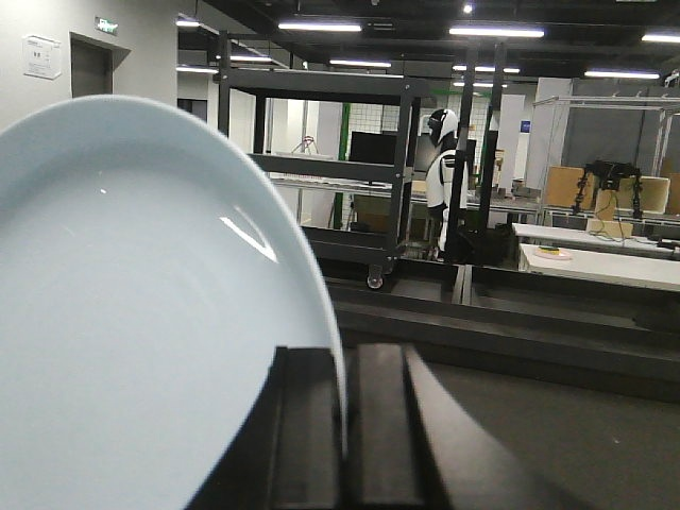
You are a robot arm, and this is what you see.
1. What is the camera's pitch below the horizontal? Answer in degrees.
10 degrees
